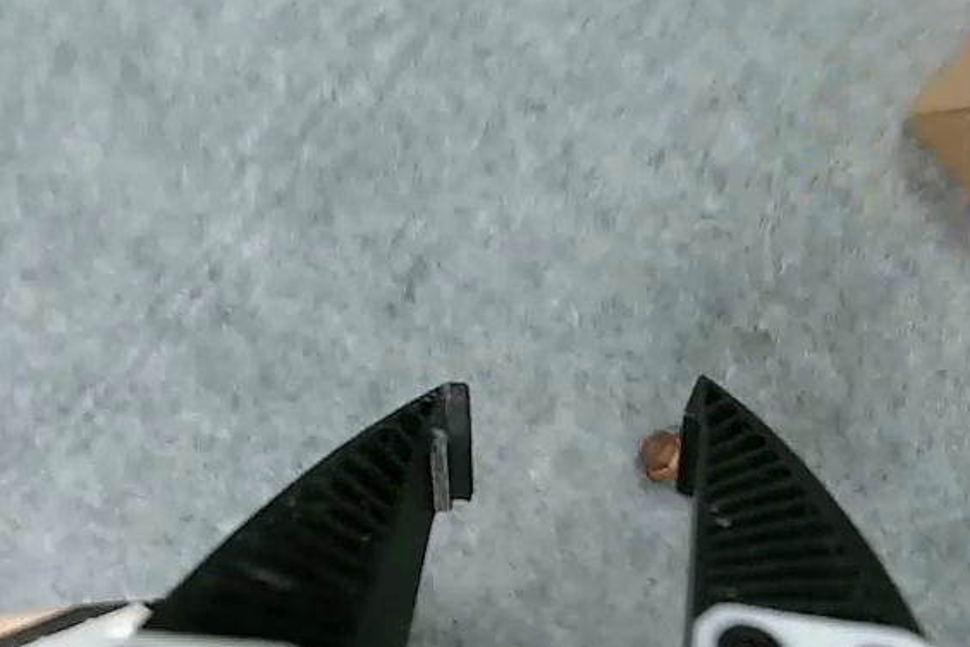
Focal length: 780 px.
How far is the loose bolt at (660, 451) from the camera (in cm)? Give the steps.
True span ≈ 1.8 cm
Opposite edges: (660, 431), (660, 480)
Span in the image = 480 - 431 = 49 px
Distance = focal length · true span / span in the image = 780 · 1.8 / 49 = 28.7 cm
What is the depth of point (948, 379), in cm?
31.4
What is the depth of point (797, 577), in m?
0.086
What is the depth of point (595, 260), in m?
0.284
